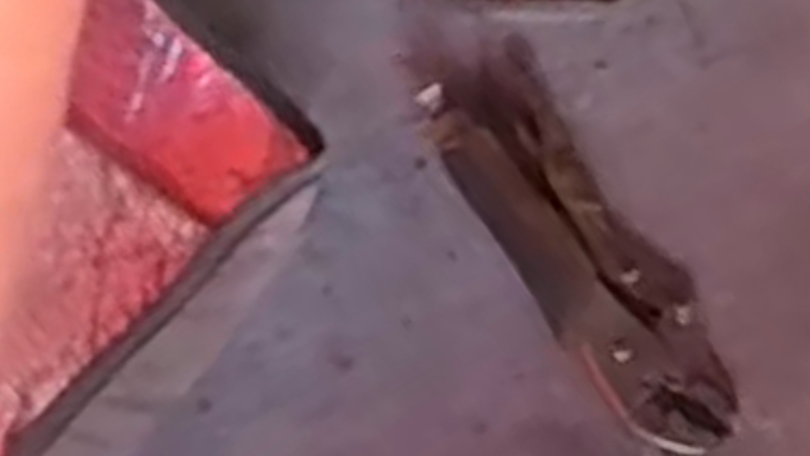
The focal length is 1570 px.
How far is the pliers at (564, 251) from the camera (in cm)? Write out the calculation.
Edges: (415, 101), (732, 433)
Real size across the line of sight ≈ 21.4 cm
Size in pixels = sqrt((732 - 415)^2 + (433 - 101)^2) = 459 px
Depth = focal length * real size / size in pixels = 1570 * 21.4 / 459 = 73.2 cm
